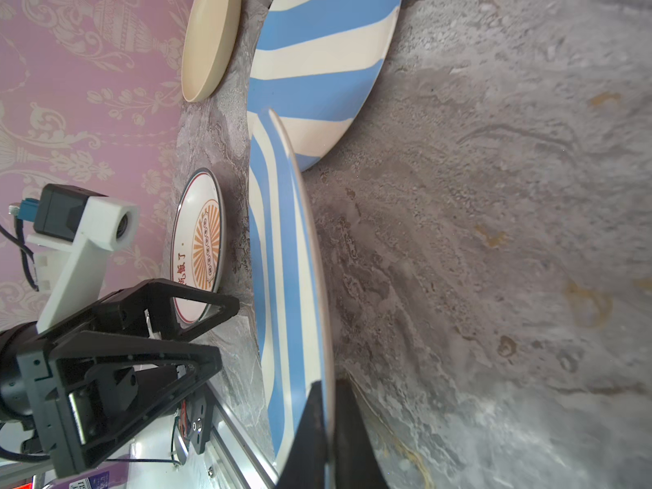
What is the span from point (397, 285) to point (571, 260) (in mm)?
82

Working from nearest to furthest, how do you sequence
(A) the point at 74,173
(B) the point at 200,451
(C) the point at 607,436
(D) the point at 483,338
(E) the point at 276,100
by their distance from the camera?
1. (C) the point at 607,436
2. (D) the point at 483,338
3. (E) the point at 276,100
4. (B) the point at 200,451
5. (A) the point at 74,173

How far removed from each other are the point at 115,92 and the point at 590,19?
2.412 feet

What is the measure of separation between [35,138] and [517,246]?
2.434ft

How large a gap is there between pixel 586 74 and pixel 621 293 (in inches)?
3.25

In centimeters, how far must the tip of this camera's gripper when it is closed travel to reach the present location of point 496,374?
8.4

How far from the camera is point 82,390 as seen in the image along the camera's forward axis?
0.147 m

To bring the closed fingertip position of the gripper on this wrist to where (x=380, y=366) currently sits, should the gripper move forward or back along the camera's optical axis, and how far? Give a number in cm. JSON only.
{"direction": "forward", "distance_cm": 7.7}

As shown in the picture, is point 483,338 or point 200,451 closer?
point 483,338

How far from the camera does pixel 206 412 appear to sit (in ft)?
1.119

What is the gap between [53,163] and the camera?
0.518m

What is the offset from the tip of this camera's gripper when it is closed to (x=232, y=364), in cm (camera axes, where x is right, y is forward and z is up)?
(-10.6, 22.1, -7.9)

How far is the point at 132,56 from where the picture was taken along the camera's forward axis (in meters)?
0.573

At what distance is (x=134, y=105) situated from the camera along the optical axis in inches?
23.04

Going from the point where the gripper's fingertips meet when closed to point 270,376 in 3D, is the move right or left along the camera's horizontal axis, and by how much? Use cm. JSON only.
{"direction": "left", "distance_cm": 3.5}

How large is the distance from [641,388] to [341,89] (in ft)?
0.723

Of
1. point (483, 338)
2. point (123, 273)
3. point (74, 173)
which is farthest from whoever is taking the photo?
point (123, 273)

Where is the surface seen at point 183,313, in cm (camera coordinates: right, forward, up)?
(-19.9, 38.8, -9.1)

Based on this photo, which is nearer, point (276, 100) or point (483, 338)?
point (483, 338)

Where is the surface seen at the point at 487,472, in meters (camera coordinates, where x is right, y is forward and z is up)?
(0.074, 0.126, -0.097)

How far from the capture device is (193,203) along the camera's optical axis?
1.389ft

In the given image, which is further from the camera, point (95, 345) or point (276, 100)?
point (276, 100)

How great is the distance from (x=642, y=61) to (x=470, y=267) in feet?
0.309

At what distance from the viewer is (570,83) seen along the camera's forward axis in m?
0.113

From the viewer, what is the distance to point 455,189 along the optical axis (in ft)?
0.477

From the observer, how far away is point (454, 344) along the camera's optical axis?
14.0 cm

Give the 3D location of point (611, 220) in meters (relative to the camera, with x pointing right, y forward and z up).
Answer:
(0.107, 0.102, 0.008)
